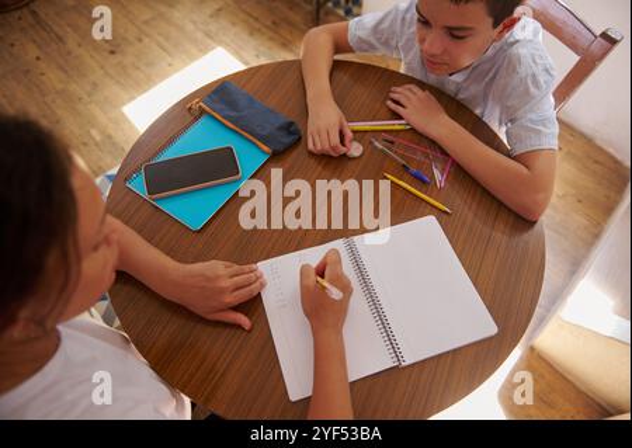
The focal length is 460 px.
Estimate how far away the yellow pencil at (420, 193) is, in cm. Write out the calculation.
Opposite edges: (384, 173), (451, 213)
Physical size across the view ≈ 15.3 cm
Apparent size = √((451 - 384)² + (213 - 173)²) = 78 px
Depth = focal length · physical size / apparent size = 460 · 15.3 / 78 = 90.2 cm
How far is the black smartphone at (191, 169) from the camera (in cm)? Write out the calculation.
Opposite edges: (144, 183), (239, 163)
Physical size across the view ≈ 19.1 cm
Apparent size = √((239 - 144)² + (183 - 163)²) = 97 px
Depth = focal length · physical size / apparent size = 460 · 19.1 / 97 = 90.6 cm
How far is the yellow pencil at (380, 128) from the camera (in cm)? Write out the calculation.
Opposite edges: (350, 129), (411, 127)
Physical size across the view ≈ 13.0 cm
Apparent size = √((411 - 350)² + (129 - 127)²) = 61 px
Depth = focal length · physical size / apparent size = 460 · 13.0 / 61 = 98.0 cm
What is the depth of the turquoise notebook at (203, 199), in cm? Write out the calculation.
Opposite edges: (234, 130), (160, 209)
Physical size across the view ≈ 21.7 cm
Apparent size = √((234 - 160)² + (209 - 130)²) = 108 px
Depth = focal length · physical size / apparent size = 460 · 21.7 / 108 = 92.4 cm
